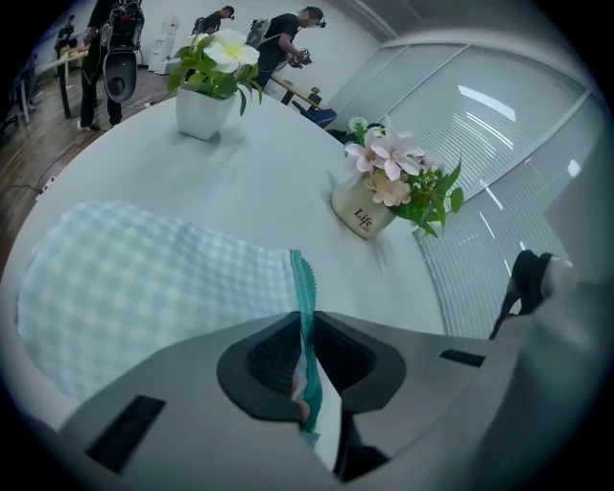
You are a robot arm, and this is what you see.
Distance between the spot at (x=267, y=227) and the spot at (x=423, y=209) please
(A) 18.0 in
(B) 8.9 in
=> (B) 8.9 in
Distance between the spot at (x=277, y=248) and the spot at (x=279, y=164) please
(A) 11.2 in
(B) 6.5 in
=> (B) 6.5 in
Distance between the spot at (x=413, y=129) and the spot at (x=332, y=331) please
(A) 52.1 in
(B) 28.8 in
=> (A) 52.1 in
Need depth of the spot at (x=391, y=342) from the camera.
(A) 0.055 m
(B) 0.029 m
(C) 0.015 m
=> (A) 0.055 m
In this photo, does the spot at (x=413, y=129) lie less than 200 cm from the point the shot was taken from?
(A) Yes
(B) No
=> (A) Yes
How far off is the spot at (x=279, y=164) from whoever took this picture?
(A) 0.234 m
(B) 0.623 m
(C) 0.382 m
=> (A) 0.234 m
